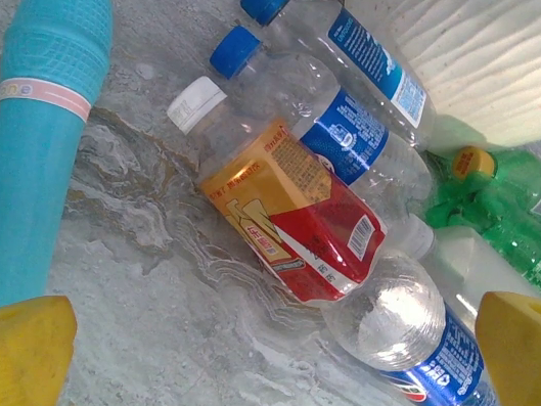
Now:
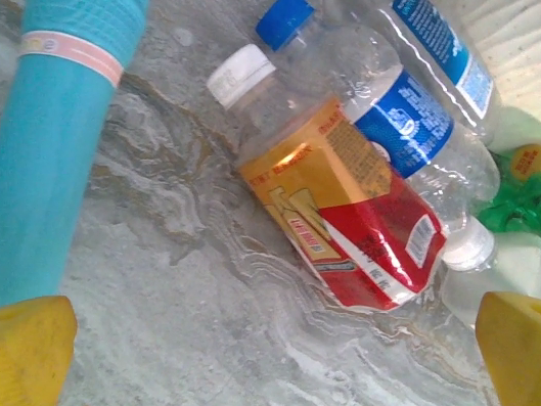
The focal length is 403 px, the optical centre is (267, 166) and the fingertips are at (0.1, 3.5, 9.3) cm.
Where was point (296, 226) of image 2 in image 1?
[252, 233]
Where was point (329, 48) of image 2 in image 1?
[273, 75]
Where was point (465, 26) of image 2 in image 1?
[399, 46]
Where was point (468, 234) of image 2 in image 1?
[410, 230]
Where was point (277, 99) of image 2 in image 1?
[229, 123]
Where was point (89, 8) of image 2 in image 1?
[59, 56]
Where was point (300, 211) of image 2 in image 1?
[253, 219]
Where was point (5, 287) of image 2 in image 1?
out of view
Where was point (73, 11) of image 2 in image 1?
[45, 60]
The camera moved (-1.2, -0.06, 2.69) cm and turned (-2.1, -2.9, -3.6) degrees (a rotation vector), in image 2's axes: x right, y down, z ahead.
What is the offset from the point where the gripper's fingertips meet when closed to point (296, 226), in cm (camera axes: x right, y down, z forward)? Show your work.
In image 1: (252, 233)
Lens distortion: small
With the camera's turn undone = (252, 233) rotated by (2.1, 2.9, 3.6) degrees = (269, 217)
Disparity in x = 269 − 296 = -27 px
Pixels from centre = 269 − 267 = 2 px
Depth = (focal length × move right − pixels from centre × move ahead) / disparity = (403 × (-1.2) − 2 × 2.69) / (-27) = (-483.6 − 5.38) / (-27) = -488.98 / (-27) = 18.1 cm
Right of the camera = (x − centre x) × depth / focal length = (296 − 267) × 18.1 / 403 = 1.3 cm
Down from the camera = (y − centre y) × depth / focal length = (226 − 166) × 18.1 / 403 = 2.7 cm
From the fingertips = (right, down, depth) − fingertips = (1.3, 2.7, 18.1) − (0.1, 3.5, 9.3) = (1.2, -0.8, 8.8) cm
Is that point where the fingertips would close? no
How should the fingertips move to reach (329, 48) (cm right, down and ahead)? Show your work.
In image 1: (273, 75)
Lens distortion: small
With the camera's turn undone = (273, 75) rotated by (2.1, 2.9, 3.6) degrees = (300, 60)
Disparity in x = 300 − 329 = -29 px
Pixels from centre = 300 − 267 = 33 px
Depth = (focal length × move right − pixels from centre × move ahead) / disparity = (403 × (-1.2) − 33 × 2.69) / (-29) = (-483.6 − 88.77) / (-29) = -572.37 / (-29) = 19.7 cm
Right of the camera = (x − centre x) × depth / focal length = (329 − 267) × 19.7 / 403 = 3.0 cm
Down from the camera = (y − centre y) × depth / focal length = (48 − 166) × 19.7 / 403 = -5.8 cm
From the fingertips = (right, down, depth) − fingertips = (3.0, -5.8, 19.7) − (0.1, 3.5, 9.3) = (2.9, -9.3, 10.4) cm
Is that point where the fingertips would close? no
